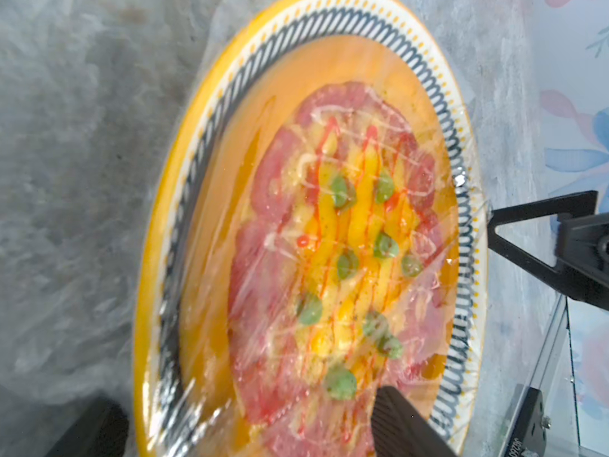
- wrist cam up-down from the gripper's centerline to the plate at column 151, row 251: 4.3 cm up
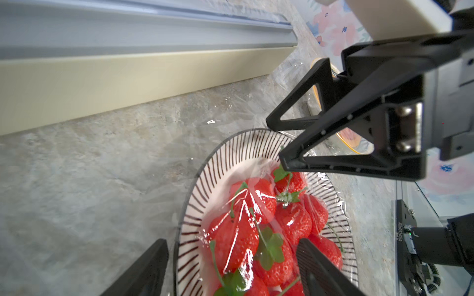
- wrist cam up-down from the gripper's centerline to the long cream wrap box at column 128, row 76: 7.9 cm up
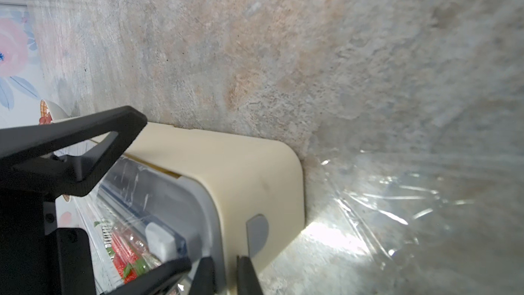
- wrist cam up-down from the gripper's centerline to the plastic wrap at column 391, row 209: 1.3 cm up
